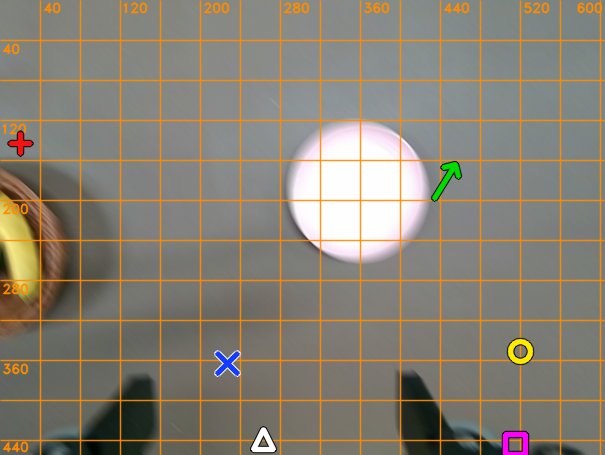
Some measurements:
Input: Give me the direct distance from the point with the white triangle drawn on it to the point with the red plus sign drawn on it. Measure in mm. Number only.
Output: 583
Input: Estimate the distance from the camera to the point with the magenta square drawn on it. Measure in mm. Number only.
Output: 674
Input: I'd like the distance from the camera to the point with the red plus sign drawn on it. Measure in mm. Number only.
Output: 600
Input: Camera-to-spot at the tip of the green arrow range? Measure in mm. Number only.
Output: 618
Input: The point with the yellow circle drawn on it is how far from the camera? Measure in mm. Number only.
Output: 656
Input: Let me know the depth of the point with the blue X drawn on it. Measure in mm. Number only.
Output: 646
